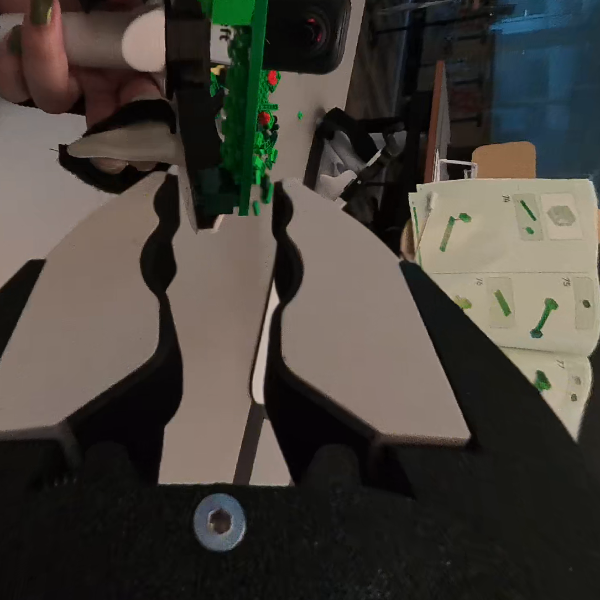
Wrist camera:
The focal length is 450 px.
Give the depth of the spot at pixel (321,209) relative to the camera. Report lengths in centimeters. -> It's roughly 11.0 cm from the lens.
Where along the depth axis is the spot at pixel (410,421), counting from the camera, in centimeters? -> I'd say 7.2 cm.
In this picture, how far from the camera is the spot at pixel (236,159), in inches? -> 5.1 in, roughly.
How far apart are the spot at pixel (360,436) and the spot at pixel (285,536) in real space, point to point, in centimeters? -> I get 2.0 cm.
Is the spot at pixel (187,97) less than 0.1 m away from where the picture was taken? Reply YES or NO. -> NO
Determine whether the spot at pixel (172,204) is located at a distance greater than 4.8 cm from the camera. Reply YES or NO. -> YES
